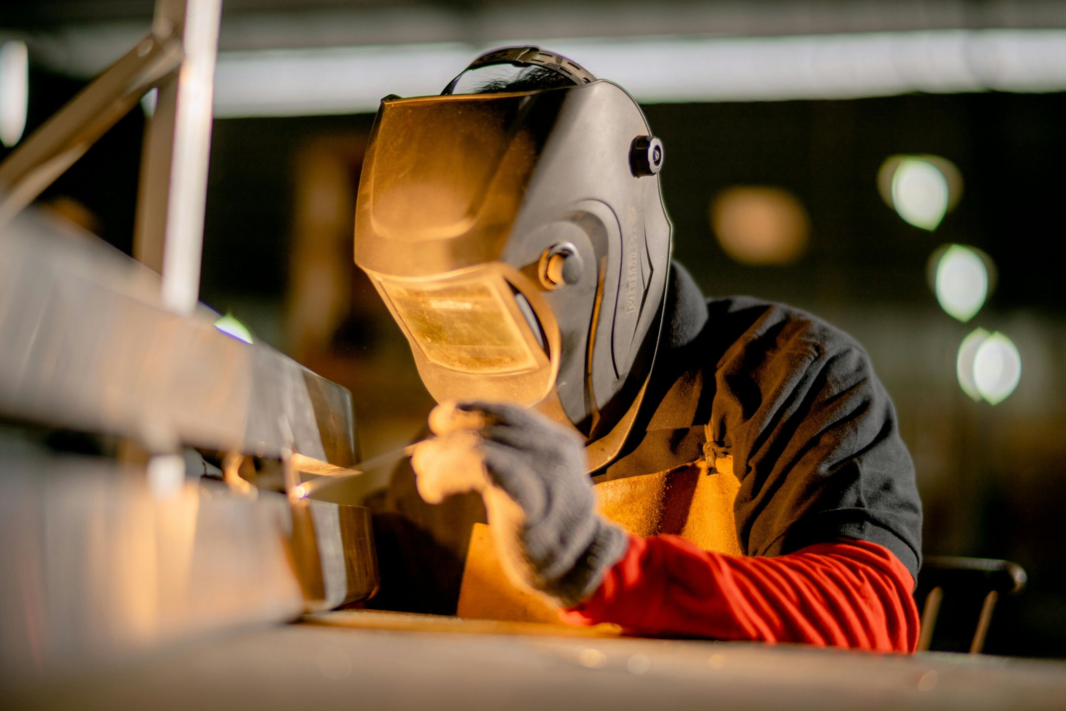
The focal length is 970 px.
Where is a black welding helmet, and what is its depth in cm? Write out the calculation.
Location: (521, 242)
Opposite edges: (461, 73), (601, 462)
Size in pixels = sqrt((601 - 461)^2 + (462 - 73)^2) = 413 px
Actual size: about 32.1 cm
Distance from the camera = focal length * actual size / size in pixels = 970 * 32.1 / 413 = 75.4 cm
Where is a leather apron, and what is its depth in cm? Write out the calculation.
Location: (631, 503)
Opposite edges: (459, 614), (721, 448)
Size in pixels = sqrt((721 - 459)^2 + (614 - 448)^2) = 310 px
Actual size: about 28.4 cm
Distance from the camera = focal length * actual size / size in pixels = 970 * 28.4 / 310 = 88.9 cm
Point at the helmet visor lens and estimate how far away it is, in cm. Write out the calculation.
Location: (464, 324)
Opposite edges: (382, 287), (536, 359)
Size in pixels = sqrt((536 - 382)^2 + (359 - 287)^2) = 170 px
Actual size: about 13.3 cm
Distance from the camera = focal length * actual size / size in pixels = 970 * 13.3 / 170 = 75.9 cm
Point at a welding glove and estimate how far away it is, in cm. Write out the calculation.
Location: (522, 495)
Opposite edges: (439, 405), (601, 580)
Size in pixels = sqrt((601 - 439)^2 + (580 - 405)^2) = 238 px
Actual size: about 15.1 cm
Distance from the camera = focal length * actual size / size in pixels = 970 * 15.1 / 238 = 61.5 cm
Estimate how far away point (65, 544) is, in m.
0.478
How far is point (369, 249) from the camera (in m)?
0.740
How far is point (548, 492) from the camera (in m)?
0.603
